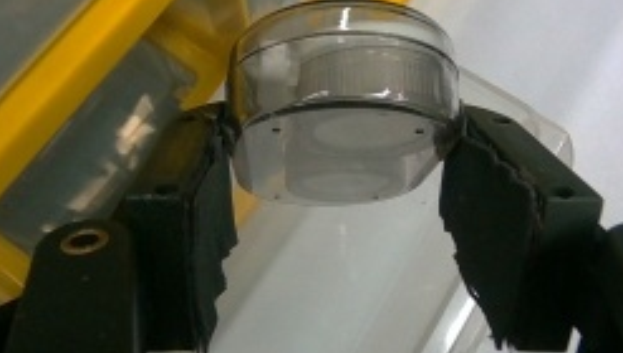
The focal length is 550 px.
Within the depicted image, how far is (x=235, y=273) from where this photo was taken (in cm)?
31.1

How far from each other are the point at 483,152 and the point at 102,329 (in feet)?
0.201

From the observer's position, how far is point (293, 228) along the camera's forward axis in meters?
0.318

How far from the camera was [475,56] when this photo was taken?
0.348 metres

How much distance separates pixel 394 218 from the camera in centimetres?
32.0

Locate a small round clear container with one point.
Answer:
(346,97)

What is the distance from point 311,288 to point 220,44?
16.4 centimetres

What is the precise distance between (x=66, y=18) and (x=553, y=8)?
0.334m

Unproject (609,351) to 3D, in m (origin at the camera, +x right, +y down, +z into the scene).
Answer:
(0.036, 0.021, 0.070)

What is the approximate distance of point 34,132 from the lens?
0.365 ft

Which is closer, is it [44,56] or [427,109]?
[427,109]

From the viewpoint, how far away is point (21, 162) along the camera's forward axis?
0.370 feet

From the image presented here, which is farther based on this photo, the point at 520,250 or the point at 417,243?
the point at 417,243

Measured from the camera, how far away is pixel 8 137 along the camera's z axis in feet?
0.353

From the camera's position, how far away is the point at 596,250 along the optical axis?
0.074 meters

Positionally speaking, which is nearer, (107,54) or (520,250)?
(520,250)

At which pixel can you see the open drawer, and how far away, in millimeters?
(346,334), 304 millimeters

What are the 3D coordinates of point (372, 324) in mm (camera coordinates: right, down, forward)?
(32, 79, 306)
